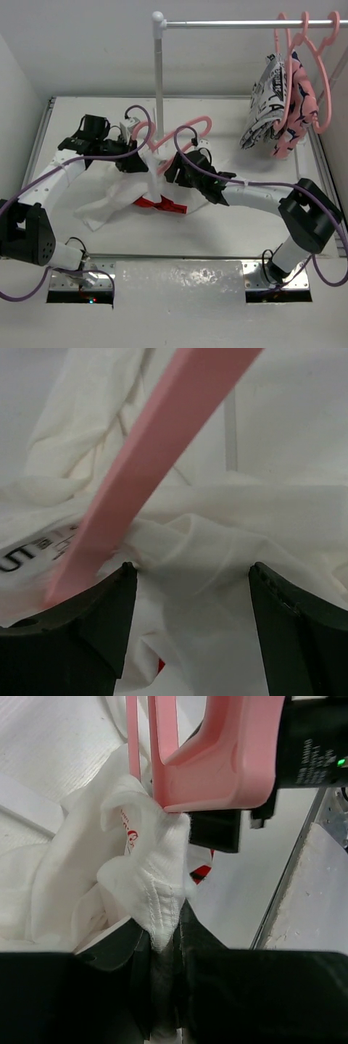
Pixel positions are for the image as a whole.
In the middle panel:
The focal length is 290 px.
The left/right displacement of the white cloth located at column 200, row 558 relative to the tool tip is 0.4 cm right.
